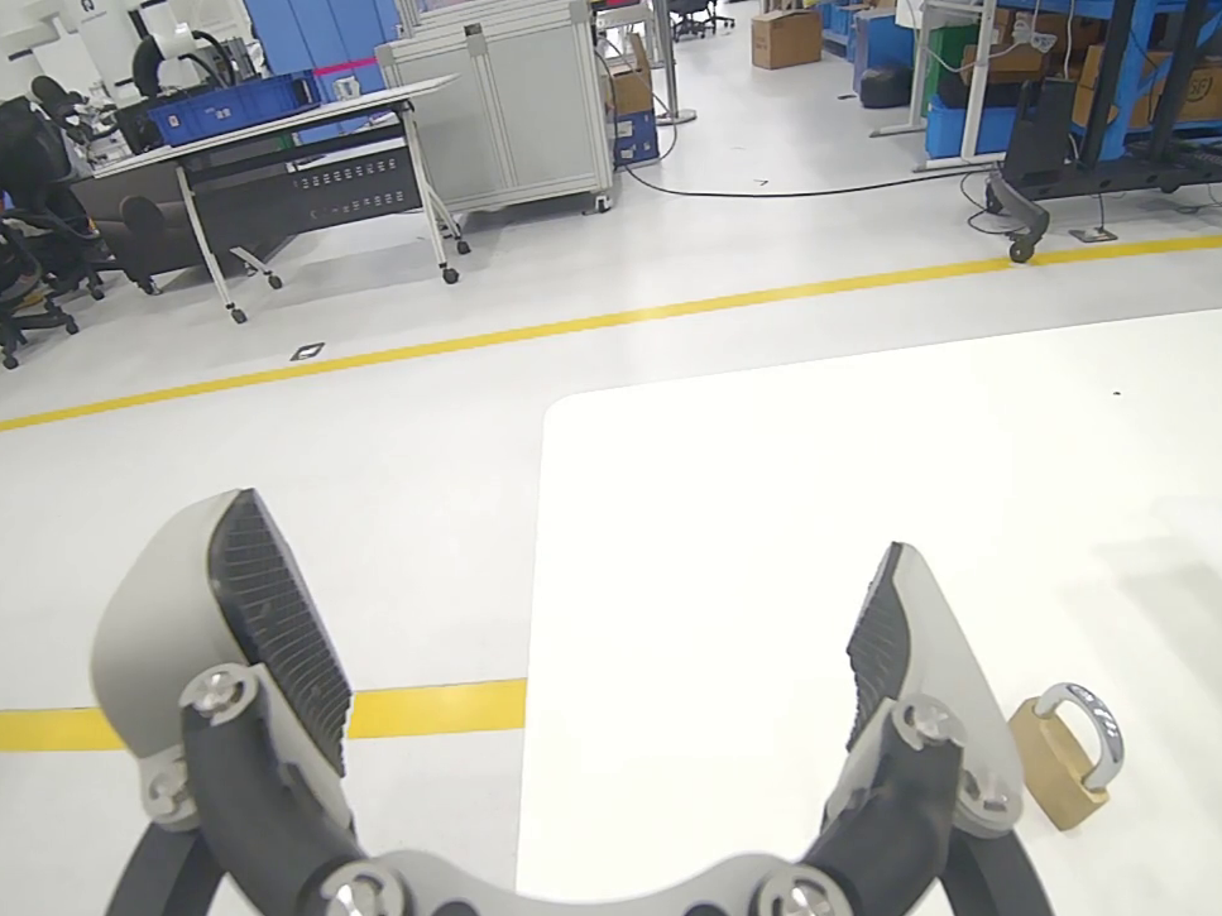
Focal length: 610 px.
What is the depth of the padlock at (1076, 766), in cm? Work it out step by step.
Actual size: about 4.7 cm
Edge pixels: (1047, 690), (1094, 812)
Size in pixels = sqrt((1094 - 1047)^2 + (812 - 690)^2) = 131 px
Depth = focal length * actual size / size in pixels = 610 * 4.7 / 131 = 21.9 cm
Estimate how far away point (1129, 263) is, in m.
1.817
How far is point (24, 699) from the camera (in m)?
1.270
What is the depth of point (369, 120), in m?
2.367
